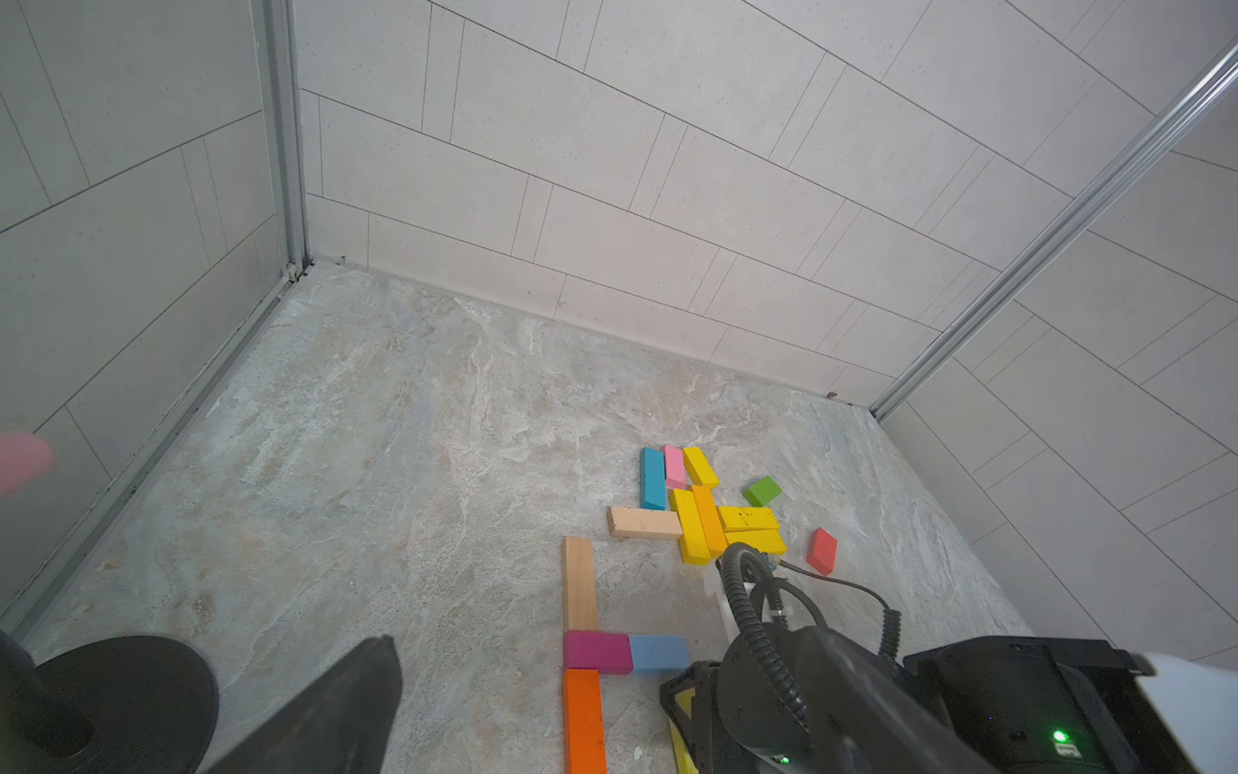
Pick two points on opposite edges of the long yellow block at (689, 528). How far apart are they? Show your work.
True size ≈ 8.7 cm
Edge pixels: (679, 490), (698, 564)
Size in pixels = √((698 − 679)² + (564 − 490)²) = 76 px
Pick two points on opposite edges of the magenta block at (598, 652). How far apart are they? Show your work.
True size ≈ 6.2 cm
Edge pixels: (563, 650), (631, 654)
Size in pixels = √((631 − 563)² + (654 − 650)²) = 68 px
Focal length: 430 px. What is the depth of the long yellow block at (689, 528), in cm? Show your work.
Depth = focal length × true size / size in pixels = 430 × 8.7 / 76 = 49.2 cm
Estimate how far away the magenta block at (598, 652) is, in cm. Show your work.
Depth = focal length × true size / size in pixels = 430 × 6.2 / 68 = 39.2 cm
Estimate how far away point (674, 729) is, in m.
0.354
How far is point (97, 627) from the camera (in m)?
0.276
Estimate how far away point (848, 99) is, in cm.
58.6
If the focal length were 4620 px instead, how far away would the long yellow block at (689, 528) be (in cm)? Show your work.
Depth = focal length × true size / size in pixels = 4620 × 8.7 / 76 = 528.9 cm
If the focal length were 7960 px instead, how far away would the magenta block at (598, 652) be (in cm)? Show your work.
Depth = focal length × true size / size in pixels = 7960 × 6.2 / 68 = 725.8 cm
